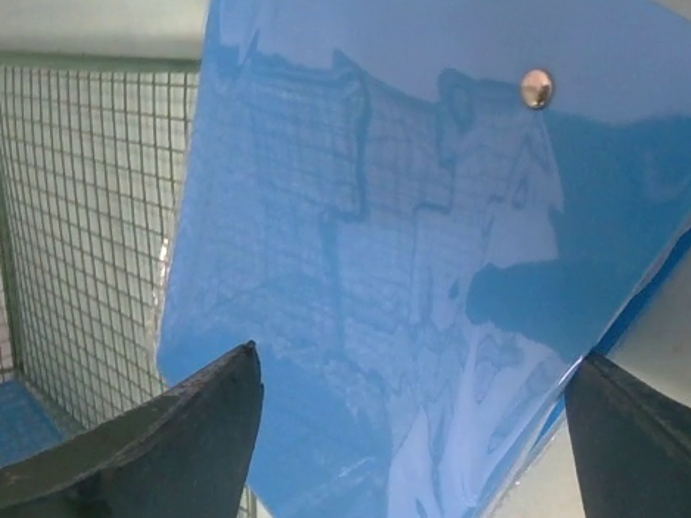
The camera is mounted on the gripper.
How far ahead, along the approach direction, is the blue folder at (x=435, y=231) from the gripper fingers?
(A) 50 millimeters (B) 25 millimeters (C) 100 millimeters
B
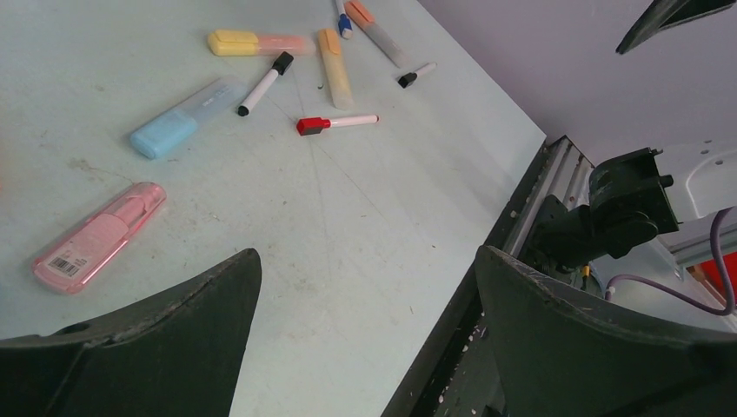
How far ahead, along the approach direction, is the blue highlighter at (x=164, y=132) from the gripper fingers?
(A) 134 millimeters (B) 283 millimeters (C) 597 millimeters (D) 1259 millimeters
A
